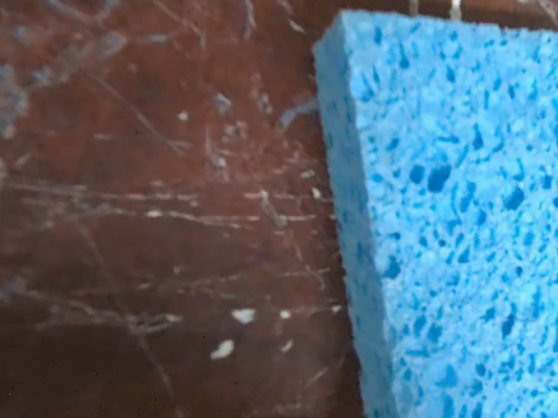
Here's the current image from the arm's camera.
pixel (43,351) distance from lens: 9.0 centimeters
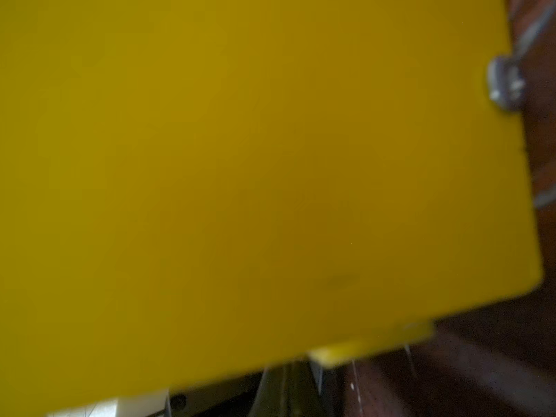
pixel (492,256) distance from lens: 3.9 centimeters
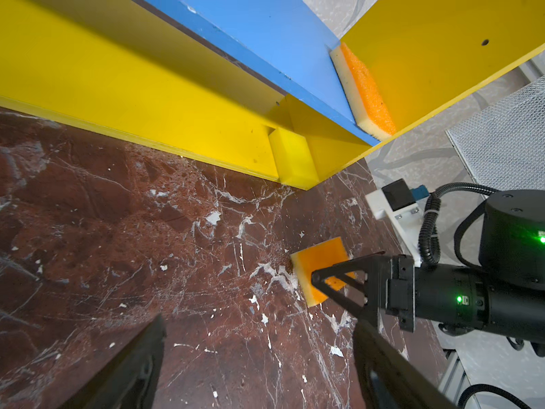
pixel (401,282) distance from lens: 23.3 centimeters
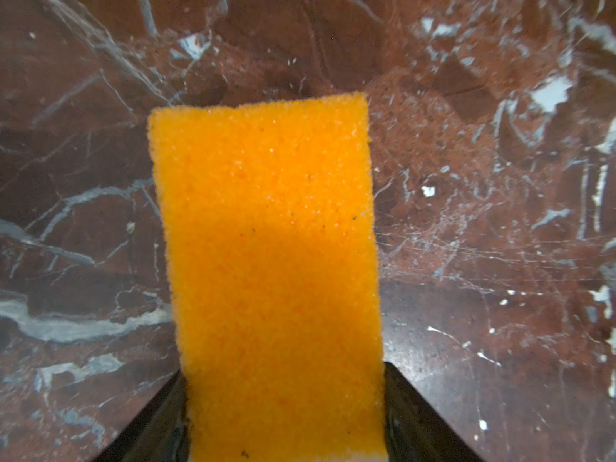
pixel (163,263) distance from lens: 11.1 centimeters
